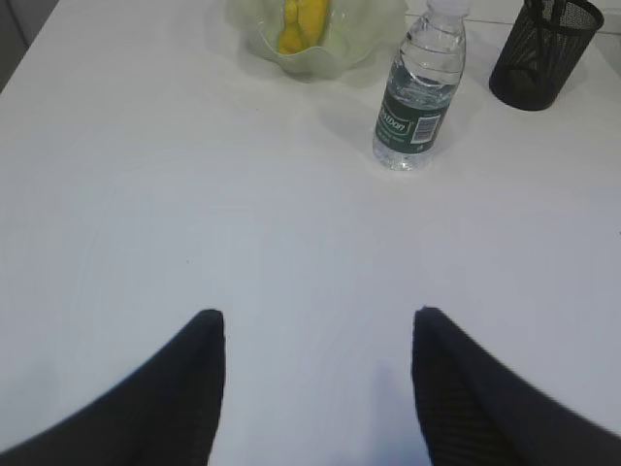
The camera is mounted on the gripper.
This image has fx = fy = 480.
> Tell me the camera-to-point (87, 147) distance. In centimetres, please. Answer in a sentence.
Point (87, 147) is at a depth of 45.8 cm.
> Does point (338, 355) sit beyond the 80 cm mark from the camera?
no
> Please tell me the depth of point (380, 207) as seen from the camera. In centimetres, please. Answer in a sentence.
From the viewpoint of this photo, point (380, 207) is 44.5 cm away.
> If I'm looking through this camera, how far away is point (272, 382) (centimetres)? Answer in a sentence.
Point (272, 382) appears at a camera distance of 33.5 cm.
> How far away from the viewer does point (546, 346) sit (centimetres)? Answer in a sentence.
Along the camera's viewing axis, point (546, 346) is 37.2 cm out.
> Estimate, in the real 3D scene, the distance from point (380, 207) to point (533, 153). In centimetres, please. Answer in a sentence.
From point (380, 207) to point (533, 153) it is 19.2 cm.
